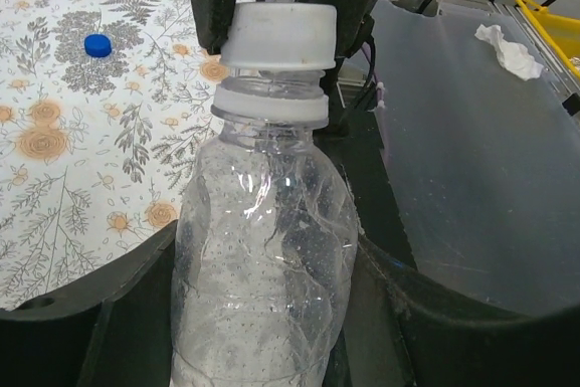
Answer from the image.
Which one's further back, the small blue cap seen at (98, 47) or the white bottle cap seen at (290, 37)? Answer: The small blue cap.
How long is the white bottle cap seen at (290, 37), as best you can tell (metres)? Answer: Roughly 0.026 metres.
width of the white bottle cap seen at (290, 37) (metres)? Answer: Roughly 0.014 metres.
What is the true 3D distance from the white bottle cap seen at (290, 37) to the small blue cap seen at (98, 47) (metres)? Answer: Roughly 0.446 metres.
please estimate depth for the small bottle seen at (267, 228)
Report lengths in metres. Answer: Roughly 0.099 metres.
